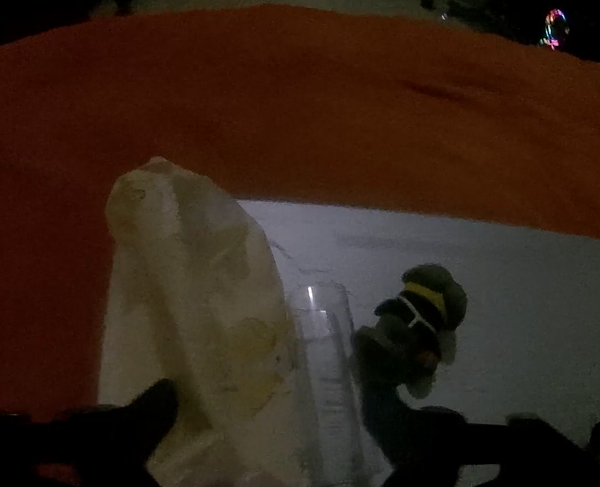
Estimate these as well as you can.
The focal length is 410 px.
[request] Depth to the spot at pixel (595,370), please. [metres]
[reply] 0.203 m.
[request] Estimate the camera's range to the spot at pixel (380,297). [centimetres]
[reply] Somewhere near 22.5 cm.
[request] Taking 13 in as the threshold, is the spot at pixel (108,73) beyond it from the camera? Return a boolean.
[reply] True
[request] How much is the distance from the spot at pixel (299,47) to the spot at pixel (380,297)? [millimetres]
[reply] I'd say 364 mm.
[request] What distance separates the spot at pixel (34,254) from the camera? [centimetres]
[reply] Its depth is about 27.0 cm.
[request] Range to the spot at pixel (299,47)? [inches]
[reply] 18.1 in.
